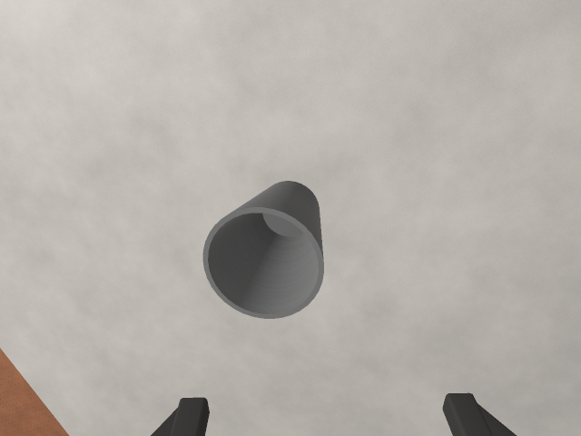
Query: How far into the scene is the cup at (x=268, y=252), counting from the camera?
Result: 27.0 centimetres
Query: Quick one: depth of the spot at pixel (x=496, y=3)?
Result: 22.7 centimetres
Query: How far does the camera sit from the spot at pixel (x=71, y=143)?
Result: 30.2 centimetres
